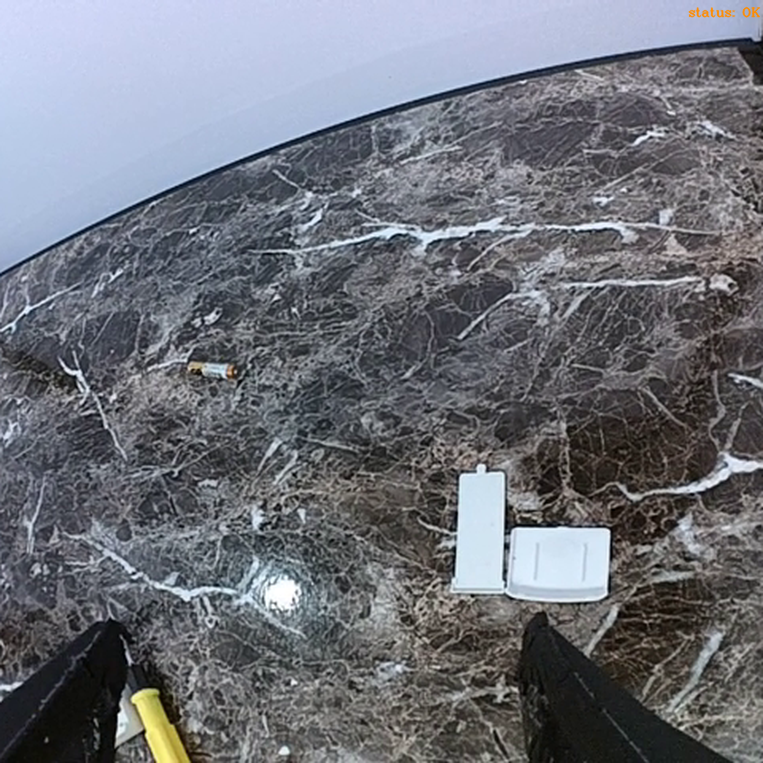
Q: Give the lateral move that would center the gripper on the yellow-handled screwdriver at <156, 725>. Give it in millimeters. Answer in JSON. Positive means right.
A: {"right_mm": -99}
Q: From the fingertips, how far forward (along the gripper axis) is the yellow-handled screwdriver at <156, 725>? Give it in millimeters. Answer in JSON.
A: {"value_mm": 96}
